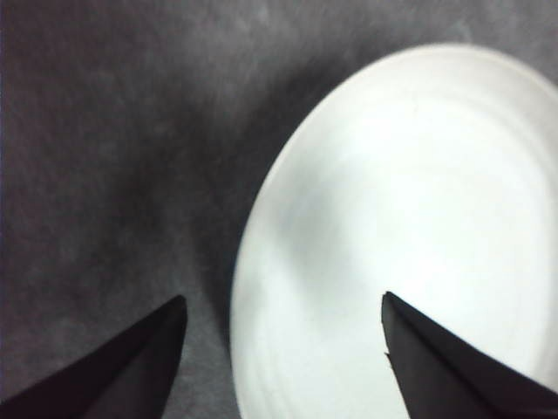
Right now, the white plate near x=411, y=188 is 0.10 m from the gripper tips.
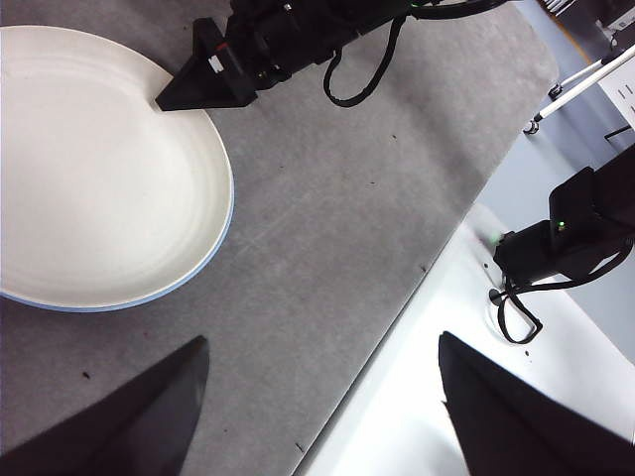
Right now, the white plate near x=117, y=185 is 0.26 m from the gripper tips.
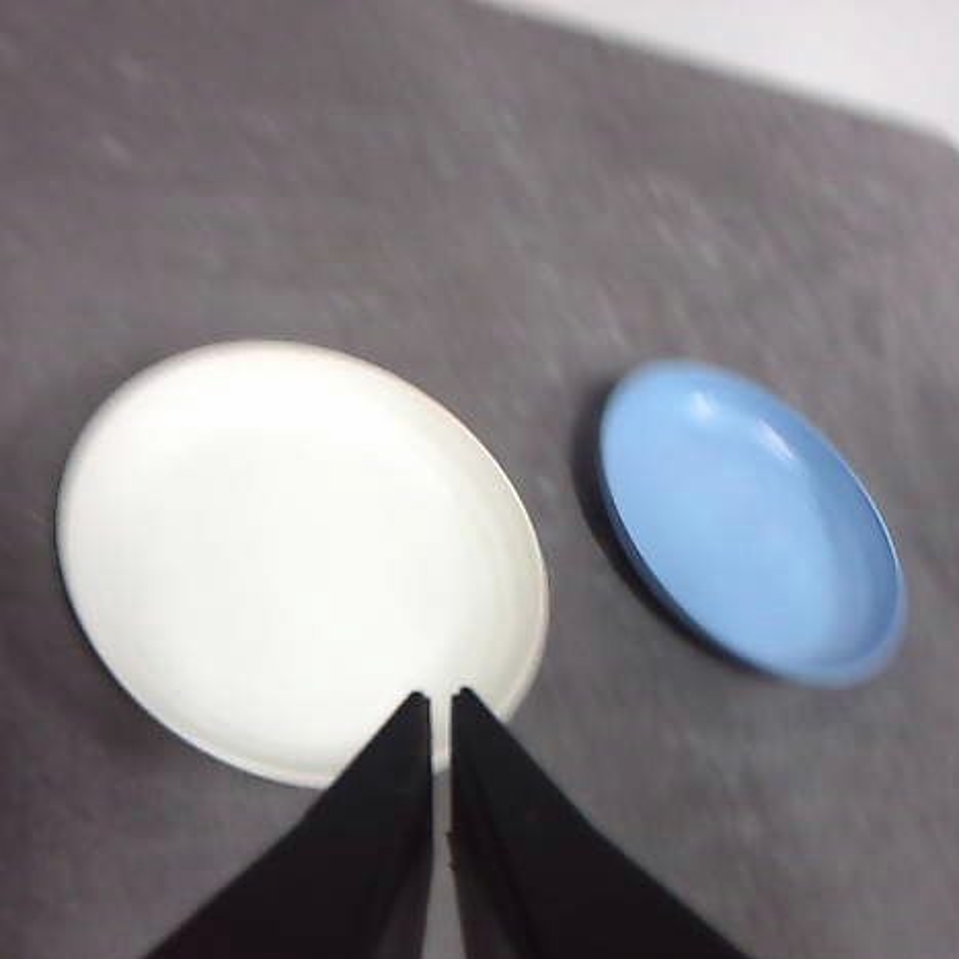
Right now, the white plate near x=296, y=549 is 0.28 m from the gripper tips.
